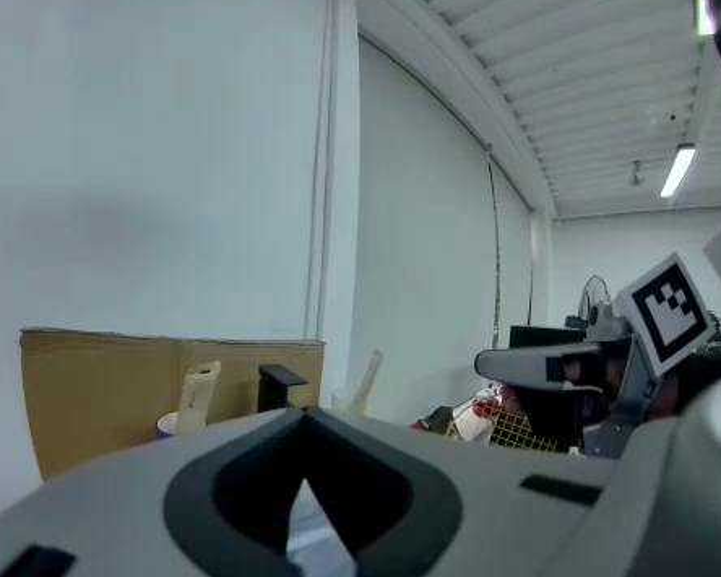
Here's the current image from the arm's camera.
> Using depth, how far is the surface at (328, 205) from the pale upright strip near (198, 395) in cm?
49.7
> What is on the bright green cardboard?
The cardboard is brown, not green.
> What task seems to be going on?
Hand-held or robotic grippers seem to be in use near some upright items, but the exact task isn't clear.
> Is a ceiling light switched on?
Yes, it's lit.
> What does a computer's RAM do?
Temporarily holds data in use.
